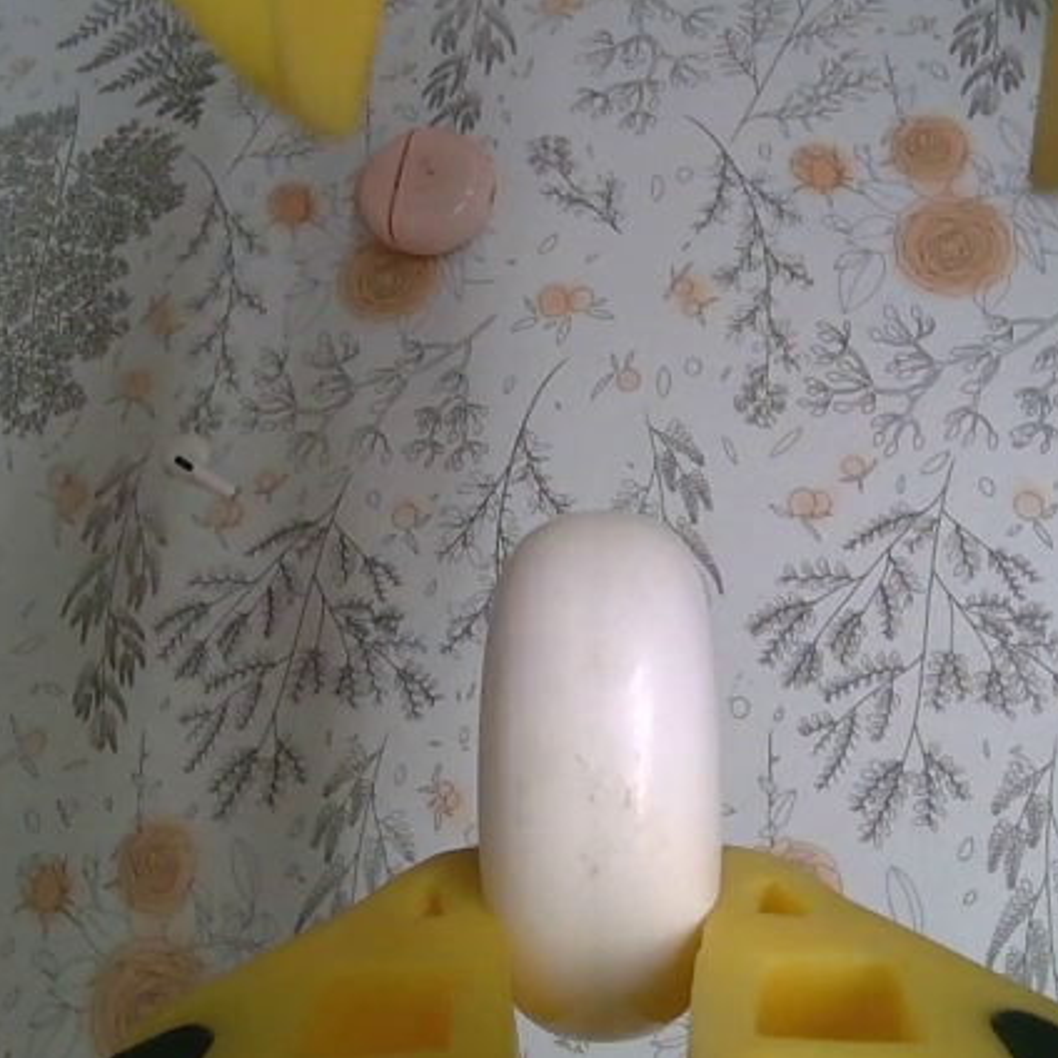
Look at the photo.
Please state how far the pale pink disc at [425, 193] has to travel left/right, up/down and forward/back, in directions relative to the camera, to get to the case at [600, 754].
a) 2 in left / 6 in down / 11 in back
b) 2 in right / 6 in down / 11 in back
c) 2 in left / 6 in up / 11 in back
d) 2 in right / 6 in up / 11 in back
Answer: b
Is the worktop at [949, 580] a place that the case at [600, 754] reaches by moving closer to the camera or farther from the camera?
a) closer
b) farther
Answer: b
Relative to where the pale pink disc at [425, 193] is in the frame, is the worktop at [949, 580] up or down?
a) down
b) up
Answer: a
